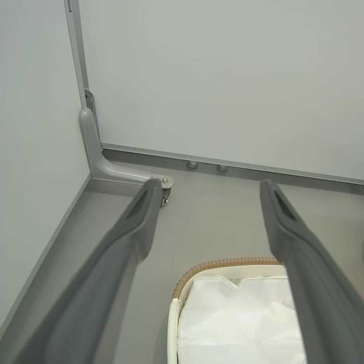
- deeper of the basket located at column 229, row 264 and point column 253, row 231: point column 253, row 231
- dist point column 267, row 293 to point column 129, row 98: 55 centimeters
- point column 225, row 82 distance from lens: 59 centimeters
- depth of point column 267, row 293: 46 centimeters
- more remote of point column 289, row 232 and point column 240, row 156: point column 240, row 156
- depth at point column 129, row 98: 64 centimeters
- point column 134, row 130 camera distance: 70 centimeters
